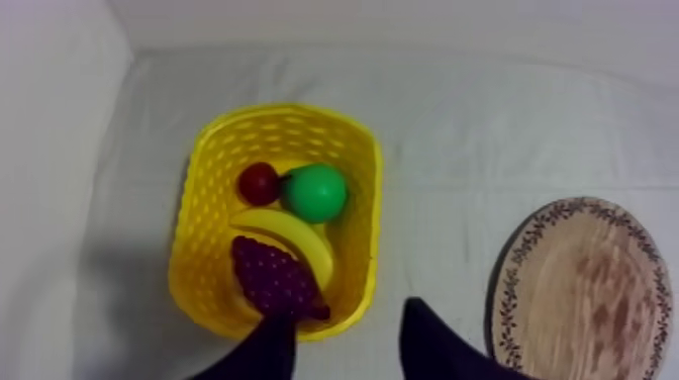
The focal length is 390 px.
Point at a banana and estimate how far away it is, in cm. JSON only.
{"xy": [274, 221], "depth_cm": 43.0}
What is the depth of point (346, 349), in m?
0.42
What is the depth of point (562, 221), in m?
0.46
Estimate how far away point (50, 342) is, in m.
0.38
